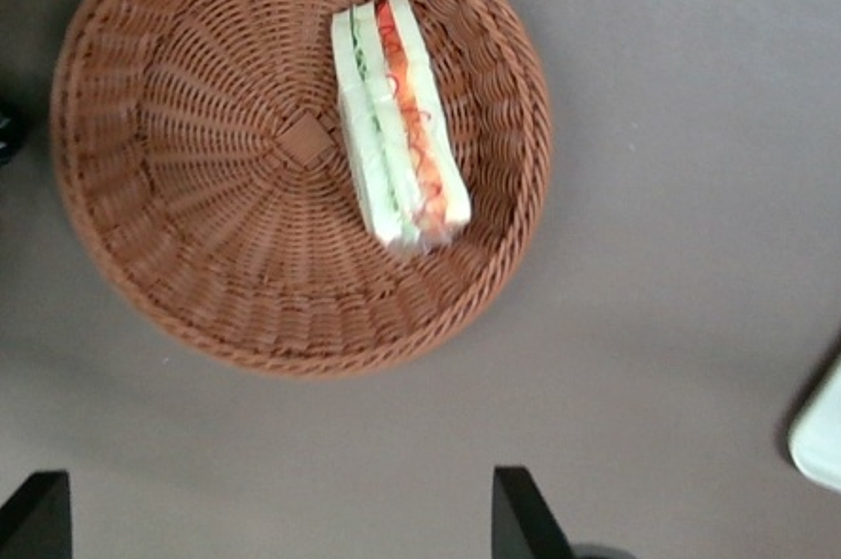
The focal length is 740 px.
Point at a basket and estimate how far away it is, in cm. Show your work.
Location: (201, 155)
Edges: (53, 132), (549, 132)
Size in the image = 549 − 53 = 496 px
Actual size ≈ 29.2 cm
Distance from the camera = focal length × actual size / size in the image = 740 × 29.2 / 496 = 43.6 cm
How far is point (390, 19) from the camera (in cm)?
41.8
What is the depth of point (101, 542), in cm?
58.3
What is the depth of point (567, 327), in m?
0.512
